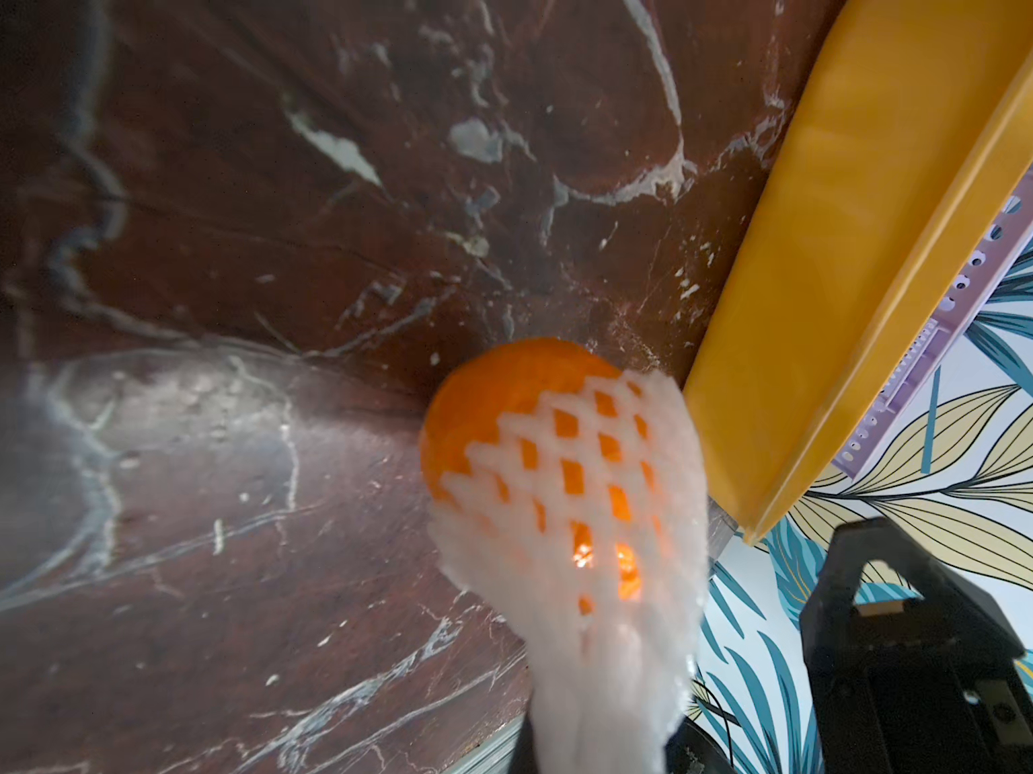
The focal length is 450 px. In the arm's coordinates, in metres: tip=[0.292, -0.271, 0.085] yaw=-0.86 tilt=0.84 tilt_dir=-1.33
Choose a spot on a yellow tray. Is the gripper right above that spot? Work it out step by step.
Yellow tray: at (840, 243)
Going straight down, the gripper lands at: (411, 465)
Gap right in the image ≈ 0.152 m
Gap up in the image ≈ 0.023 m
Image right, in the arm's axes = (cos(yaw), sin(yaw)) = (cos(-0.86), sin(-0.86)) = (0.652, -0.758)
Image up, in the arm's axes = (-sin(yaw), cos(yaw)) = (0.758, 0.652)
Move = gap right × image right + gap up × image up = 0.152 × (0.652, -0.758) + 0.023 × (0.758, 0.652) = (0.117, -0.100) m
New position = tip + move = (0.292, -0.271) + (0.117, -0.100) = (0.409, -0.371) m
Length of the move = √(0.117² + (-0.100)²) = 0.154 m
Lined up (within 0.02 m)? 0.154 ≥ 0.02, so no
